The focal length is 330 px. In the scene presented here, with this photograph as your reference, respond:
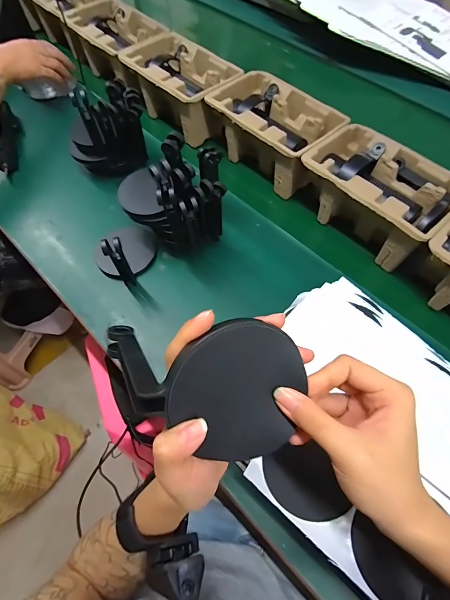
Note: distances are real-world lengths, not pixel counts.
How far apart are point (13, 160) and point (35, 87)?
0.838ft

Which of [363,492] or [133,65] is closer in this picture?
[363,492]

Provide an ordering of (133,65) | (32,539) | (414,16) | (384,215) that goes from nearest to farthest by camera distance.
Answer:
1. (384,215)
2. (133,65)
3. (414,16)
4. (32,539)

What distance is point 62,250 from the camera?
1.867ft

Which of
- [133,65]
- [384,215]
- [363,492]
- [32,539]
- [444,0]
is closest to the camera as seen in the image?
[363,492]

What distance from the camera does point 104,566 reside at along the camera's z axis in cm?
31.4

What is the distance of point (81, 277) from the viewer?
548 millimetres

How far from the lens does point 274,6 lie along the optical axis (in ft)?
3.097

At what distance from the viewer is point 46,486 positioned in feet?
3.222

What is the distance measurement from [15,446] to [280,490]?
3.084 feet

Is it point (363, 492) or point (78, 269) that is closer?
point (363, 492)

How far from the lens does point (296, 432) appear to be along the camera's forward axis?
235 millimetres

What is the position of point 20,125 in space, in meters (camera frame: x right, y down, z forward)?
(-0.441, -0.377, 0.715)

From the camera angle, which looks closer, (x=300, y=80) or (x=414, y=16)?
(x=414, y=16)

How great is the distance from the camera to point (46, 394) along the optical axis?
1.184 meters

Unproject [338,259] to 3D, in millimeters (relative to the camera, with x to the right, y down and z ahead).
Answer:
(201, -72, 588)

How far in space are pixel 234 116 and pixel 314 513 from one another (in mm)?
581

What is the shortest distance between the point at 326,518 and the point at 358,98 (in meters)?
1.147

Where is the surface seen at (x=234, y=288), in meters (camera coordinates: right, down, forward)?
(0.015, -0.019, 0.544)

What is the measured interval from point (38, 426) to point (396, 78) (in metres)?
1.430

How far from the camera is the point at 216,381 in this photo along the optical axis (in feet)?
0.713

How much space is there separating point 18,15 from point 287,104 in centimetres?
67.4

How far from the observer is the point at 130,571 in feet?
1.039
